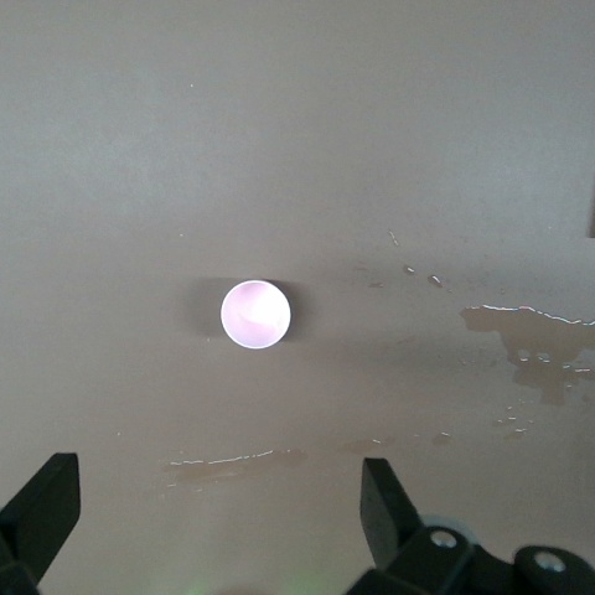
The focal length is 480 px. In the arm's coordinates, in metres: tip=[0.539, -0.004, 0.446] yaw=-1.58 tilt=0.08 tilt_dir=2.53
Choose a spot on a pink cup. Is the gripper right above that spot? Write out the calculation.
Pink cup: at (254, 310)
Going straight down, the gripper lands at: (259, 299)
Offset right in the picture ≈ -0.007 m
Offset up in the picture ≈ -0.013 m
Picture right, in the arm's axes = (cos(yaw), sin(yaw)) = (cos(-1.58), sin(-1.58)) = (-0.009, -1.000)
Picture up, in the arm's axes = (-sin(yaw), cos(yaw)) = (1.000, -0.009)
Move = offset right × picture right + offset up × picture up = -0.007 × (-0.009, -1.000) + (-0.013) × (1.000, -0.009) = (-0.013, 0.007) m
Target = tip + move = (0.539, -0.004) + (-0.013, 0.007) = (0.526, 0.003) m
Length of the move = √((-0.013)² + 0.007²) = 0.015 m
Lined up (within 0.02 m)? 0.015 < 0.02, so yes
